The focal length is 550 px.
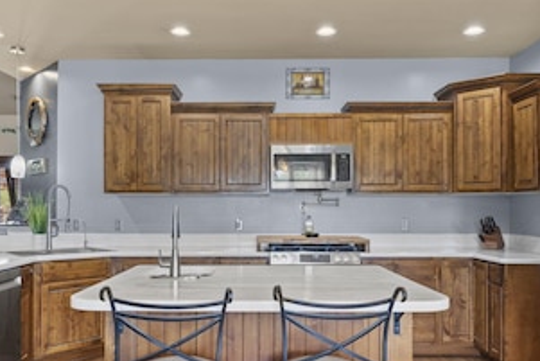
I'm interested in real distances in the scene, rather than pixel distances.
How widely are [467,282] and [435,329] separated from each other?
1.60ft

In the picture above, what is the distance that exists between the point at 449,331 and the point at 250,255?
5.92ft

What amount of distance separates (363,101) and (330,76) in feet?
1.38

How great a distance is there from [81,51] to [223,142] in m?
1.57

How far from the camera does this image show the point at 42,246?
484cm

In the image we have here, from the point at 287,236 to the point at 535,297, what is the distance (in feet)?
6.92

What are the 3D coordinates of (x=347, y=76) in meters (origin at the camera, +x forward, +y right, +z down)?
(5.49, 0.75, -1.01)

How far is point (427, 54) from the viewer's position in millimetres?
5346

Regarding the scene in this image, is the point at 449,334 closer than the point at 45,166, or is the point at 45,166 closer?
the point at 449,334

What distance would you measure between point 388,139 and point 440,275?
132cm

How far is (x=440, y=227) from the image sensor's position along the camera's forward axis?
17.7ft

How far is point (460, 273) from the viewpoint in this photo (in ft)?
15.3

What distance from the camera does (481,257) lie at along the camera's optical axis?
14.7ft

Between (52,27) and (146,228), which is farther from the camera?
(146,228)

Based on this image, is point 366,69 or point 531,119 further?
point 366,69

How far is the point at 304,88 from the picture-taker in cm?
548

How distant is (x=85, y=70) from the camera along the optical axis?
5.47 meters

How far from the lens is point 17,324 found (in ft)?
12.2

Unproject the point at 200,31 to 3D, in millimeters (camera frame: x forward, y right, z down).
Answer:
(4589, -583, -1216)

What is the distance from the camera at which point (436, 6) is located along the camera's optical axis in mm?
4087

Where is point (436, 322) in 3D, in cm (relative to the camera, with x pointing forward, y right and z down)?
(458, 141, 121)
